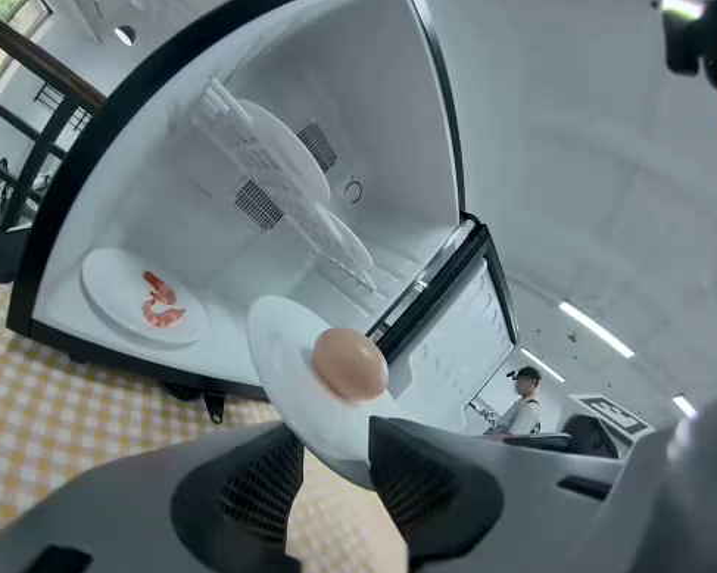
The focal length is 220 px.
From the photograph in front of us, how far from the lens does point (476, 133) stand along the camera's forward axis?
161.8 centimetres

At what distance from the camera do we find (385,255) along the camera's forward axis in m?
0.420

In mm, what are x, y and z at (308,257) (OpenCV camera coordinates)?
(-107, -65, 469)

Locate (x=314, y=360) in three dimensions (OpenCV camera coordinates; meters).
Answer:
(-0.025, 0.043, 0.122)

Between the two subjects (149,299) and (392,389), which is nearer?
(149,299)

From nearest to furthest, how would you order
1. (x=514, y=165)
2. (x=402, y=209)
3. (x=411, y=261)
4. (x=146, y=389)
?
1. (x=146, y=389)
2. (x=411, y=261)
3. (x=402, y=209)
4. (x=514, y=165)

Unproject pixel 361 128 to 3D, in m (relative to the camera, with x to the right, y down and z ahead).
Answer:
(0.011, -0.270, 0.343)

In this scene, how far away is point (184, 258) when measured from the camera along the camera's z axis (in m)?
0.289

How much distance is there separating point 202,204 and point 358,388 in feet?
1.103

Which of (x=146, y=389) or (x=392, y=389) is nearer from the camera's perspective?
(x=146, y=389)

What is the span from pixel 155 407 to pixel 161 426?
0.079 ft

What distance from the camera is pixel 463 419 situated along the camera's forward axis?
505 millimetres

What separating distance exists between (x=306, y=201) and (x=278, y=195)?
0.291ft

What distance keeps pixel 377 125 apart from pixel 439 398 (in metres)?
0.563

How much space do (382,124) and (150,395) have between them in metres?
0.474

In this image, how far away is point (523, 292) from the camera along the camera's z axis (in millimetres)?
3740

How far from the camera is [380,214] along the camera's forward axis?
1.559 ft

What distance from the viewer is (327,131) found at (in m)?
0.356

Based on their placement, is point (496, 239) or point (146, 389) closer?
point (146, 389)

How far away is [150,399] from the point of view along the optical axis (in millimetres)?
158

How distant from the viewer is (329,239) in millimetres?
308

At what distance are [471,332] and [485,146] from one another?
212.6 centimetres

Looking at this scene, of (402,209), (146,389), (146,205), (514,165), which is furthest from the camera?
(514,165)
